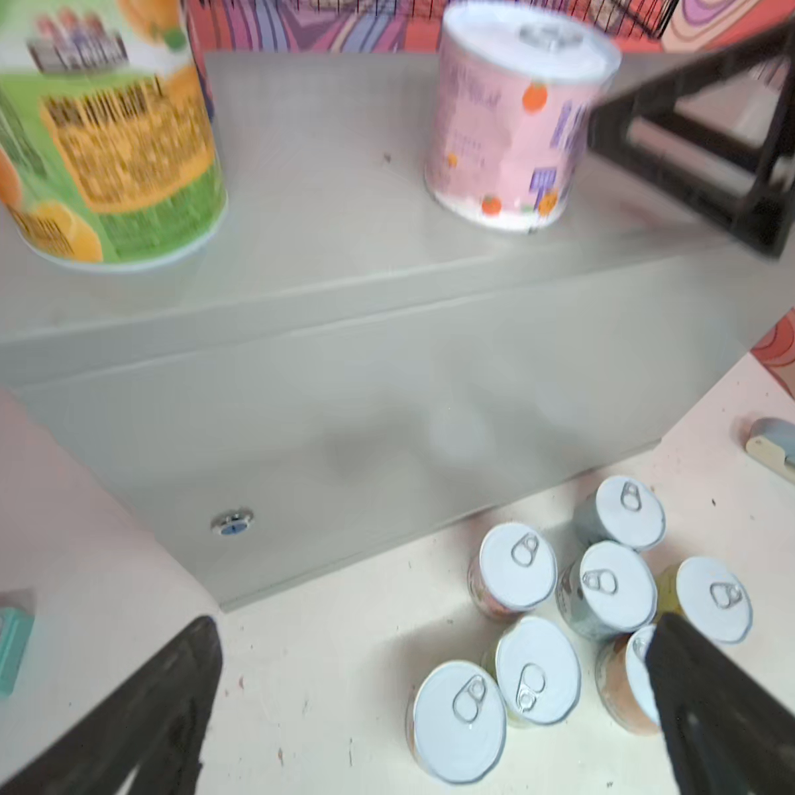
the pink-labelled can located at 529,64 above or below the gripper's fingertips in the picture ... above
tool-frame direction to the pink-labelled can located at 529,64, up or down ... up
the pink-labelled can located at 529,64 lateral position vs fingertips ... 3.8 centimeters to the right
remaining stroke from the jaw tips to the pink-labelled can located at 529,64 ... 13.6 centimeters
